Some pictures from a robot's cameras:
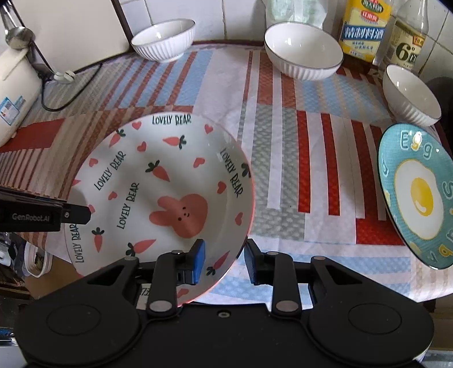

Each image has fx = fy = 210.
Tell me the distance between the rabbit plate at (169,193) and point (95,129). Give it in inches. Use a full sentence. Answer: The distance separating the rabbit plate at (169,193) and point (95,129) is roughly 7.9 in.
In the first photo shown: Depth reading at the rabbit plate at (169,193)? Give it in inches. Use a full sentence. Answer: Seen from the camera, the rabbit plate at (169,193) lies at a depth of 8.2 in.
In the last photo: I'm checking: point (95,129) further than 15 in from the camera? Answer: Nope
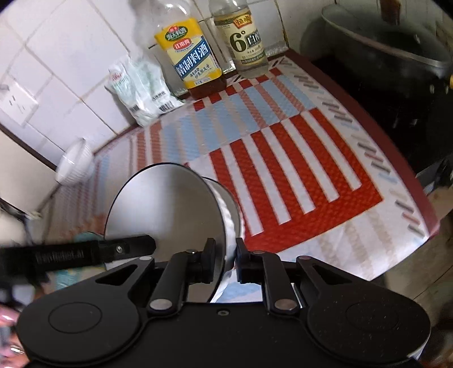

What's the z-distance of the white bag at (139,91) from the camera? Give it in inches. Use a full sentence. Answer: The distance between the lens and the white bag at (139,91) is 13.5 in.
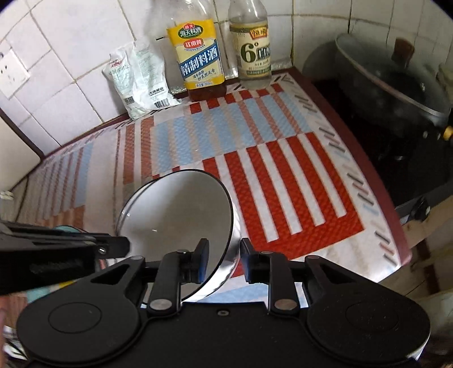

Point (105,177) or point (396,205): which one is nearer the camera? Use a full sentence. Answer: In the comparison between point (105,177) and point (396,205), the closer to the camera is point (396,205).
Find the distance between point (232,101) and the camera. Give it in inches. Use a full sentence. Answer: As far as I can tell, point (232,101) is 14.1 in from the camera.
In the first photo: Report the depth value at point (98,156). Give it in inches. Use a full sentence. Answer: The distance from the camera to point (98,156) is 8.3 in.
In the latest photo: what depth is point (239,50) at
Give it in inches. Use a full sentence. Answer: The scene depth at point (239,50) is 11.6 in.
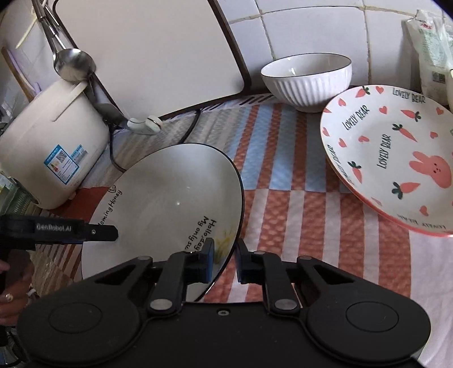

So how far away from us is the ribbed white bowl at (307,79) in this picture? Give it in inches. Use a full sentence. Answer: Relative to the camera, the ribbed white bowl at (307,79) sits at a depth of 7.6 in.
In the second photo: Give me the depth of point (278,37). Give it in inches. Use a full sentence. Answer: Point (278,37) is at a depth of 13.5 in.
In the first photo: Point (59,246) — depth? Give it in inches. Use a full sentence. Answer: The range from the camera to point (59,246) is 8.3 in.
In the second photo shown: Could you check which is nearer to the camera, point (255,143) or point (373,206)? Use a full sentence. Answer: Of point (255,143) and point (373,206), the lower depth value goes to point (373,206).
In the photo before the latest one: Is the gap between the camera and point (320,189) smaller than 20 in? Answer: Yep
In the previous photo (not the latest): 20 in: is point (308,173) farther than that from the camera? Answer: Nope
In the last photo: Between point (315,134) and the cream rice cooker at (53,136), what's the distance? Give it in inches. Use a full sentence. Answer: The straight-line distance between point (315,134) and the cream rice cooker at (53,136) is 17.0 in.
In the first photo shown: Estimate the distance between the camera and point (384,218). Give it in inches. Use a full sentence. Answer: Measured from the camera, point (384,218) is 7.6 in away.
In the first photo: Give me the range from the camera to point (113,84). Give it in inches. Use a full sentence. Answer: Point (113,84) appears at a camera distance of 13.2 in.
